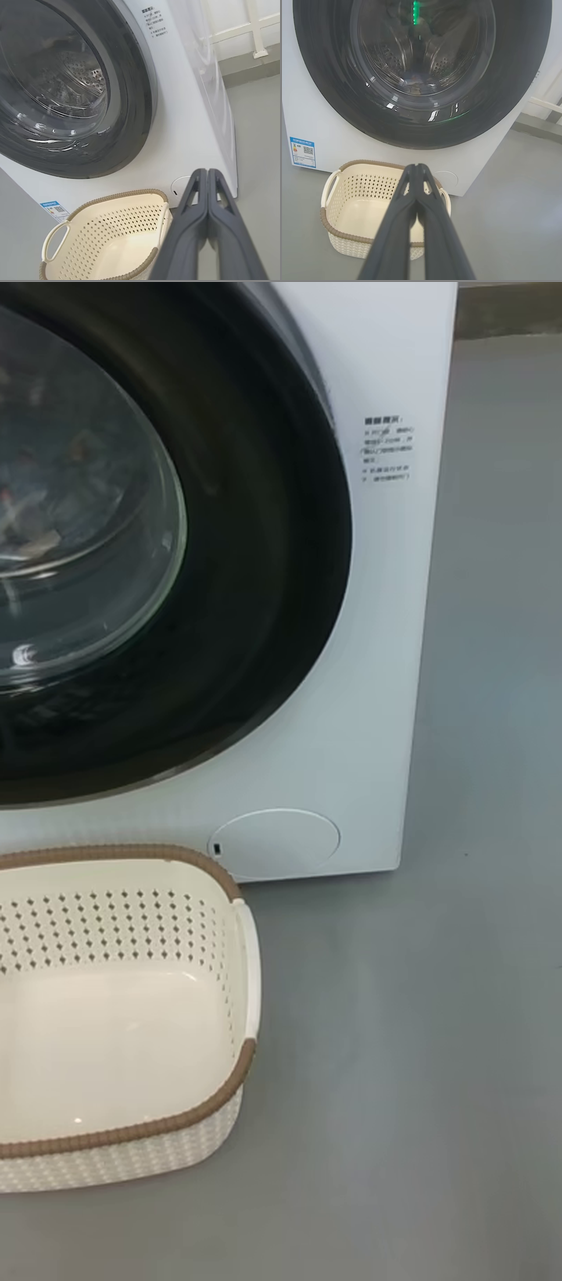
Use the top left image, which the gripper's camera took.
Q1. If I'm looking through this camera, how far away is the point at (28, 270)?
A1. Around 80.4 centimeters.

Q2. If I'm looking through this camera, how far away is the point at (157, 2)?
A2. Around 38.6 centimeters.

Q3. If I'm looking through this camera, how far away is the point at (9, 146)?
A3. Around 64.1 centimeters.

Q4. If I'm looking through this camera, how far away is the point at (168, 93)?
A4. Around 47.1 centimeters.

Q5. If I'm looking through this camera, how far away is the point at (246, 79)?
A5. Around 109.0 centimeters.

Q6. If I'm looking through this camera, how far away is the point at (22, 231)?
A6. Around 99.0 centimeters.

